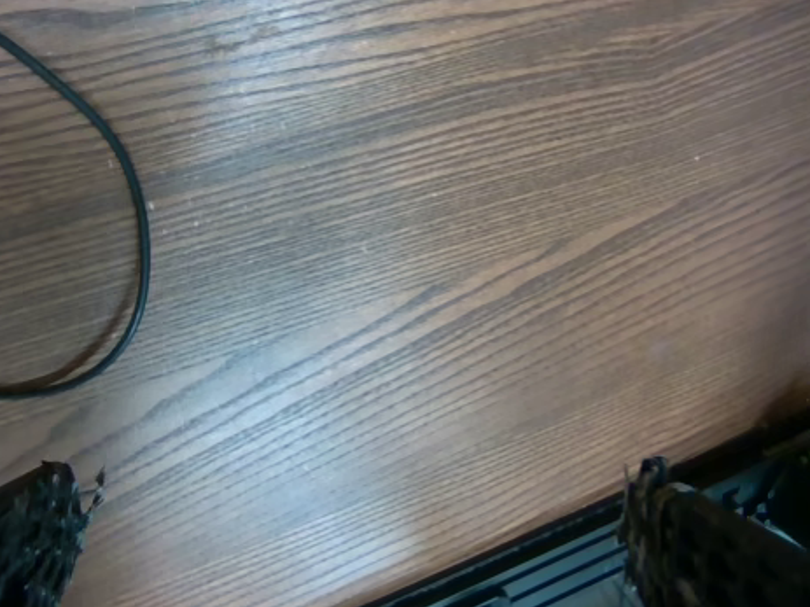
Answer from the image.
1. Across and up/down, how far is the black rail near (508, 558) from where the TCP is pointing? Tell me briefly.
9.9 centimeters right and 25.5 centimeters down, roughly.
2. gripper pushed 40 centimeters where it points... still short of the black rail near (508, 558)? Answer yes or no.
No.
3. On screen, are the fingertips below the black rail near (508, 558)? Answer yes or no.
No.
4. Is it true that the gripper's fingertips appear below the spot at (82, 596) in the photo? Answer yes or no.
No.
